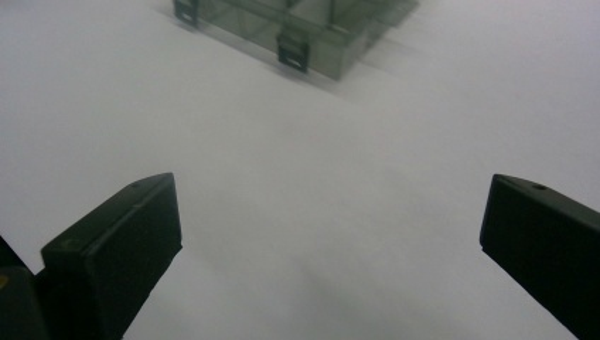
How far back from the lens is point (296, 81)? 24.2 cm
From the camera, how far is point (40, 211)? 18.2 cm
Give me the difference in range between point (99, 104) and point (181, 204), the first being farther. 4.6 cm
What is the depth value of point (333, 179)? 19.4 cm
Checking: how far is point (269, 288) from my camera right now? 15.8 cm
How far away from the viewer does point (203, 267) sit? 16.4 cm
